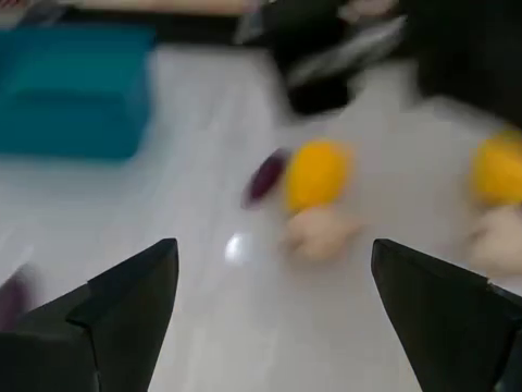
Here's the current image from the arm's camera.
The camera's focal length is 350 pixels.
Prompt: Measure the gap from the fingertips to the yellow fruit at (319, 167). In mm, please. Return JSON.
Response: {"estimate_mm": 164}

